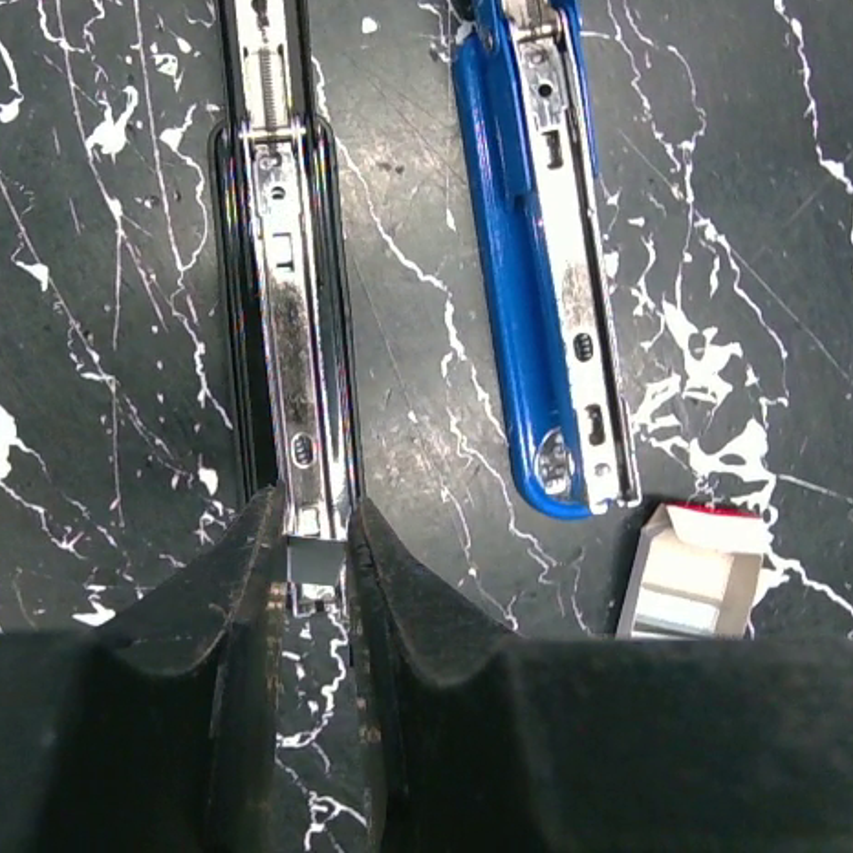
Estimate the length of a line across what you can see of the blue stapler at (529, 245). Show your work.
True size ≈ 3.4 cm
Edge pixels: (480, 252), (593, 237)
Apparent size = √((593 − 480)² + (252 − 237)²) = 114 px
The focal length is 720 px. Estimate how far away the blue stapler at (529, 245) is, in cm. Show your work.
Distance = focal length × true size ÷ apparent size = 720 × 3.4 ÷ 114 = 21.5 cm
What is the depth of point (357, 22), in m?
0.209
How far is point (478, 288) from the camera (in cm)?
22.8
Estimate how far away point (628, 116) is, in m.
0.219
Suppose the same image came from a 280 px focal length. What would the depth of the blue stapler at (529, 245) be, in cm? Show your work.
Distance = focal length × true size ÷ apparent size = 280 × 3.4 ÷ 114 = 8.4 cm
